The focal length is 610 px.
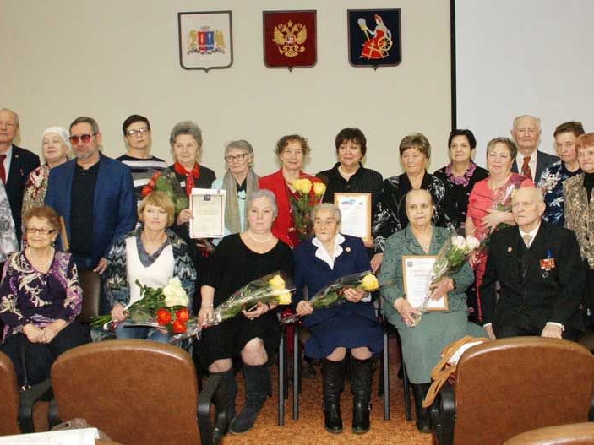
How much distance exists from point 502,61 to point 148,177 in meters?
4.04

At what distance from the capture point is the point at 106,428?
2.47m

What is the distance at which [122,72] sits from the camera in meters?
7.21

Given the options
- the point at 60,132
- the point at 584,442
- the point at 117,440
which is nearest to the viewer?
the point at 584,442

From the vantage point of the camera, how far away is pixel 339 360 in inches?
148

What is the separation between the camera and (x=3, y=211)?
4.47 metres

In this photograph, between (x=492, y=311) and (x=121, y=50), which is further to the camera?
(x=121, y=50)

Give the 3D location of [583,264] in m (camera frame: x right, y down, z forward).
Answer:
(1.70, 0.25, 3.49)

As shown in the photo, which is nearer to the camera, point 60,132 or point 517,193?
point 517,193

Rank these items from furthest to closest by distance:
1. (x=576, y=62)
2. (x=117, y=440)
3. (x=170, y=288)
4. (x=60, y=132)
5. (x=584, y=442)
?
(x=576, y=62), (x=60, y=132), (x=170, y=288), (x=117, y=440), (x=584, y=442)

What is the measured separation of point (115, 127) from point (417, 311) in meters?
4.94

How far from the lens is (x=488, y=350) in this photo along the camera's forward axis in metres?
2.22

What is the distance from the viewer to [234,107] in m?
7.11

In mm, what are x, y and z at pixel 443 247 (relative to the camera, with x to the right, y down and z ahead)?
(878, 153, 3603)

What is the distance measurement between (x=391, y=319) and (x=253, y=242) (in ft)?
3.32

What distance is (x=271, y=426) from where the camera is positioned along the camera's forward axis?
3.86 meters

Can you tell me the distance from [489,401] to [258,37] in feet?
18.2

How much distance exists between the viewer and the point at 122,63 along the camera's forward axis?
720cm

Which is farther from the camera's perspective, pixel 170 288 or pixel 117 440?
pixel 170 288

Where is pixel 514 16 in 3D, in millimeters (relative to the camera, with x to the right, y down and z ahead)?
(2338, -2224, 6404)

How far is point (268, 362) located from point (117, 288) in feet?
3.48

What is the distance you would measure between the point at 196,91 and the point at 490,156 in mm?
4048

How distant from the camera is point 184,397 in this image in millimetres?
2422
